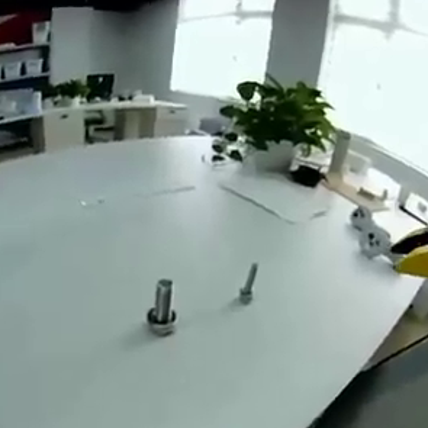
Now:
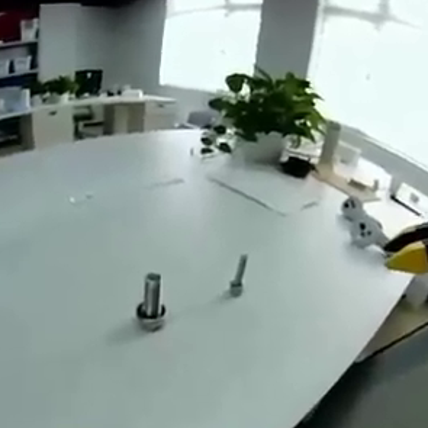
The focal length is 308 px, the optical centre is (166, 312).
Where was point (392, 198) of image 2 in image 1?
[400, 207]
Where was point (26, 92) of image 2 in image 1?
[38, 94]
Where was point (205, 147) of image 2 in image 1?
[216, 154]
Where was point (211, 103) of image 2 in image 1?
[222, 110]
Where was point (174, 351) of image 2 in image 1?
[183, 357]
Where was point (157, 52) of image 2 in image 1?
[168, 58]
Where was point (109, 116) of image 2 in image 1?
[120, 121]
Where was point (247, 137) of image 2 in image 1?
[258, 145]
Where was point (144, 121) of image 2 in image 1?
[155, 126]
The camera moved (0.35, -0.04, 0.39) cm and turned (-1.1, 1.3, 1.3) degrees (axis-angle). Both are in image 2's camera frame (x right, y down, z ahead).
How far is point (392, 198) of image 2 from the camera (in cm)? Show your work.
Same point in image 1: (400, 207)
Lens distortion: too large to triangulate
Estimated depth ≈ 99.4 cm
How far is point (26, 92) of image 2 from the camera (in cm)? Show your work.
Same point in image 1: (38, 94)
Lens distortion: too large to triangulate
Estimated depth ≈ 231.1 cm
